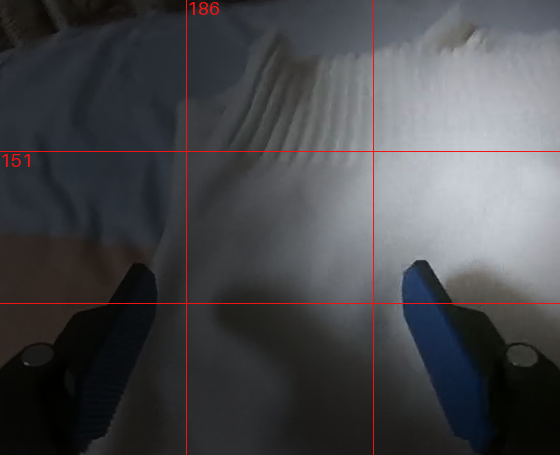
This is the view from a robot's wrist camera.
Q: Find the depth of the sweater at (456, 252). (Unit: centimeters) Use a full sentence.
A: Relative to the camera, the sweater at (456, 252) sits at a depth of 16 centimeters.
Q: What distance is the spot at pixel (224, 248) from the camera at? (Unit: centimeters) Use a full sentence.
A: The distance from the camera to the spot at pixel (224, 248) is 16 centimeters.
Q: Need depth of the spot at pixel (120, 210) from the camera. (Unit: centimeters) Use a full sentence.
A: Measured from the camera, the spot at pixel (120, 210) is 21 centimeters away.
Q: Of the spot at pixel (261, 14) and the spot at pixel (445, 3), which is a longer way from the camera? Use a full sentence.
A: Checking the spot at pixel (261, 14) against the spot at pixel (445, 3), the farther from the camera turns out to be the spot at pixel (261, 14).
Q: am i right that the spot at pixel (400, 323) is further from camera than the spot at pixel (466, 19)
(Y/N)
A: N.
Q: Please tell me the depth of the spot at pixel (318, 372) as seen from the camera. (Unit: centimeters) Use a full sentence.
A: The estimated depth of the spot at pixel (318, 372) from the camera is 14 centimeters.
